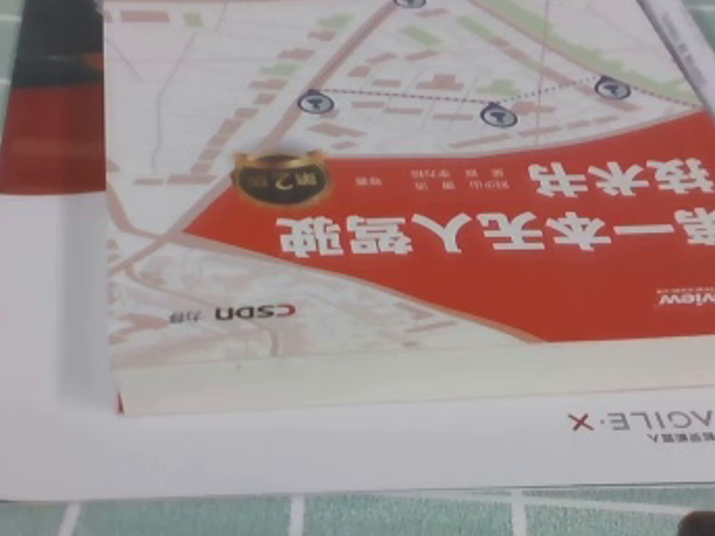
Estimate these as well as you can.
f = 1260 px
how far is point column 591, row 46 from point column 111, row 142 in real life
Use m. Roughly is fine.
Roughly 0.16m in a straight line.

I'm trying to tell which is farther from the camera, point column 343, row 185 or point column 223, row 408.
Point column 343, row 185 is the farther one.

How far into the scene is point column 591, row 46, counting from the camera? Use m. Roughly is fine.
0.43m, roughly.

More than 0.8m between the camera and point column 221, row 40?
No.

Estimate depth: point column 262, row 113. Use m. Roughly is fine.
I'd say 0.40m.

